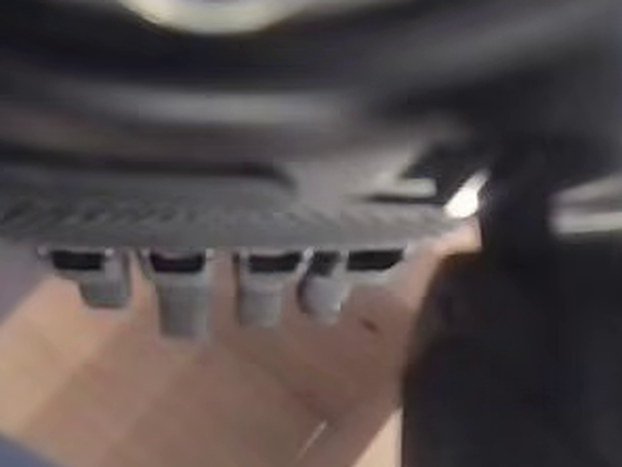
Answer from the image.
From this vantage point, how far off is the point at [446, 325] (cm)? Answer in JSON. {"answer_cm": 6.3}
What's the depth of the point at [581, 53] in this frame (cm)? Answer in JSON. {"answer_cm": 5.5}
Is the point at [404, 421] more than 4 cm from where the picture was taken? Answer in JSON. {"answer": true}
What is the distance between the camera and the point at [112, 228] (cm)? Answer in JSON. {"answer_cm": 7.1}
